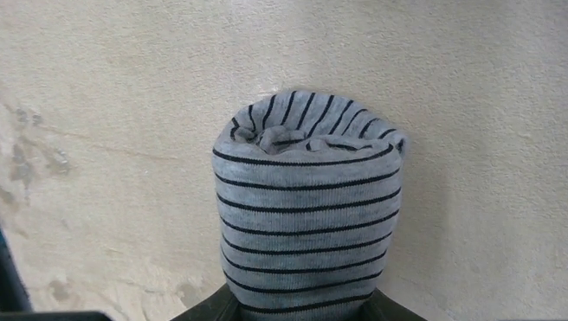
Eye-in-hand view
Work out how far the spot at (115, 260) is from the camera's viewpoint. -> ~0.180 m
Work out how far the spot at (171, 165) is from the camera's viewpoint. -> ~0.154 m
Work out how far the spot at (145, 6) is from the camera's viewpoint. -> ~0.139 m
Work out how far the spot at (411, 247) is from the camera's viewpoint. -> ~0.131 m
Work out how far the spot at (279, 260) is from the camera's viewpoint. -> ~0.090 m
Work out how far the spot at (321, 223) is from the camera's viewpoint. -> ~0.088 m
